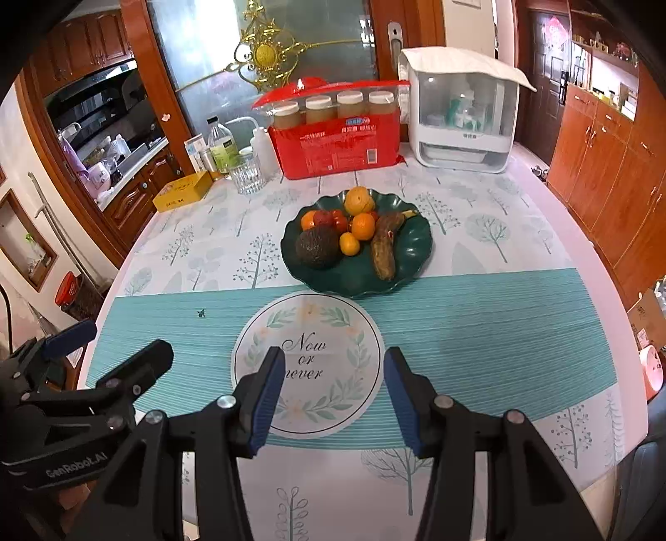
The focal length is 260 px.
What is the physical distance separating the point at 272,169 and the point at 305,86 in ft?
0.863

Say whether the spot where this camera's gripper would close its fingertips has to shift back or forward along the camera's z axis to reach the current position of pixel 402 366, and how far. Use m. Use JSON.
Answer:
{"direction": "back", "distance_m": 0.030}

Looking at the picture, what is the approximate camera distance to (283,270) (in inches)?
16.06

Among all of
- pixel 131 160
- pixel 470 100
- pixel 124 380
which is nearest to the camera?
pixel 124 380

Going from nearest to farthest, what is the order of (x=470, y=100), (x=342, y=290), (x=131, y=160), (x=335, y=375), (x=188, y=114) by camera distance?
(x=335, y=375), (x=342, y=290), (x=470, y=100), (x=188, y=114), (x=131, y=160)

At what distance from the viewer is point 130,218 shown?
117.5 cm

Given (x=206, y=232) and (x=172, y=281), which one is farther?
(x=206, y=232)

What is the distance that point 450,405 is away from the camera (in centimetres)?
7.3

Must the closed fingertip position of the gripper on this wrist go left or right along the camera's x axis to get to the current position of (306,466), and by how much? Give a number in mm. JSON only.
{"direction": "left", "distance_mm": 32}

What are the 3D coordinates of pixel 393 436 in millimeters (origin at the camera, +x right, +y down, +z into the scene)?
(67, 167, 242)

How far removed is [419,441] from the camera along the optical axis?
65 millimetres

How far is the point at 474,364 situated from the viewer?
272 mm

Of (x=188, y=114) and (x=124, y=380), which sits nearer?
(x=124, y=380)

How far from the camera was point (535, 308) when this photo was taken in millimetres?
295

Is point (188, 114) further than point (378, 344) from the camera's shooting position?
Yes

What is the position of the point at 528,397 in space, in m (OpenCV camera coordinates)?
(0.246, 0.140, 0.229)

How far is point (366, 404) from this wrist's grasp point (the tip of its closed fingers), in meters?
0.176

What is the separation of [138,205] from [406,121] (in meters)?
1.622

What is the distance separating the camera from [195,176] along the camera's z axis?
63.1 cm

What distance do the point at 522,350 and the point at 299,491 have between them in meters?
0.329

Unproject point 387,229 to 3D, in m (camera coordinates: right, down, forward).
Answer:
(0.081, -0.086, 0.374)

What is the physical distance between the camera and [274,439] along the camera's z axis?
25.5 centimetres

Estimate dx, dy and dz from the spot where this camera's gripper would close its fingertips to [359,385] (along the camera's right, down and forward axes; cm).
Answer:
(2.9, 8.1, 15.5)

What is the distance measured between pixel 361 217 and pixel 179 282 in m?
0.366

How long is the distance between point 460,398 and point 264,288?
32.1cm

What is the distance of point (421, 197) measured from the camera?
0.475 meters

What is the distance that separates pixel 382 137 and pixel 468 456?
1.906ft
